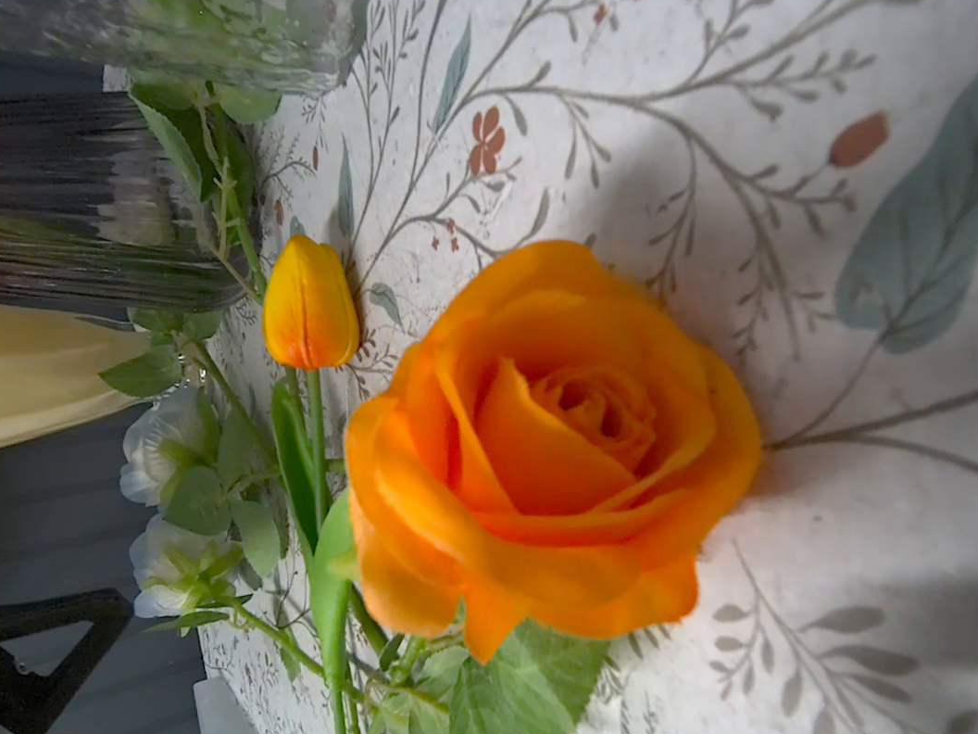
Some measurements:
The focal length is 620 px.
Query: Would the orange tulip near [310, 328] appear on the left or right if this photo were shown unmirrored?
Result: Left
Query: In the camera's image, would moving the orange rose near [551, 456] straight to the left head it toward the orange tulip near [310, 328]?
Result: Yes
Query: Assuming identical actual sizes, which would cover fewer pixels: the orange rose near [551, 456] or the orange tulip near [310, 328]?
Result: The orange tulip
